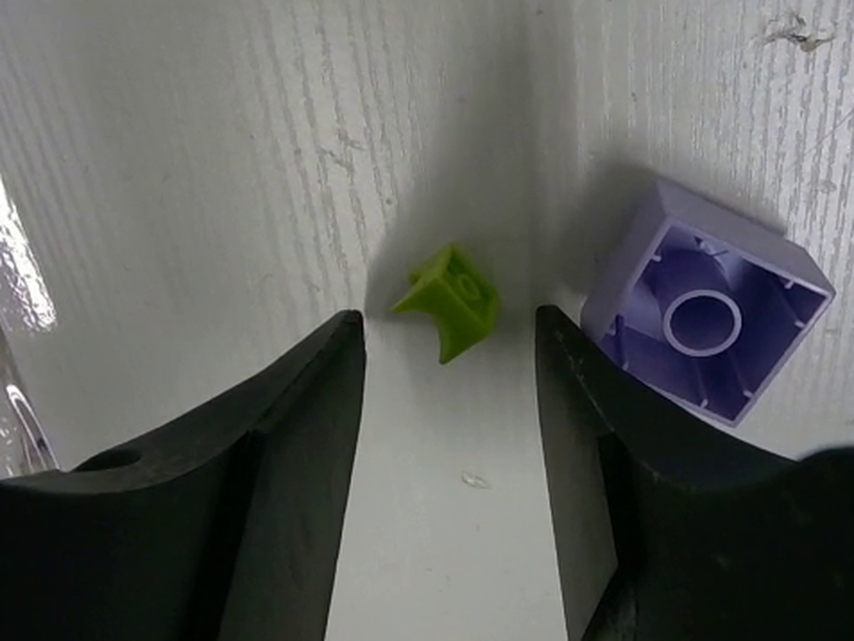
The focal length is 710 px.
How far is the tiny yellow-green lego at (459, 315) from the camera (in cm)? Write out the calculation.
True span ≈ 2.0 cm
Edges: (416, 270), (483, 340)
Apparent span = √((483 − 416)² + (340 − 270)²) = 97 px
Distance = focal length × true span / apparent span = 710 × 2.0 / 97 = 14.6 cm
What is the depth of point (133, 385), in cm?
17.3
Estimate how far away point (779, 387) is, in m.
0.147
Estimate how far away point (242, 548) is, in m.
0.068
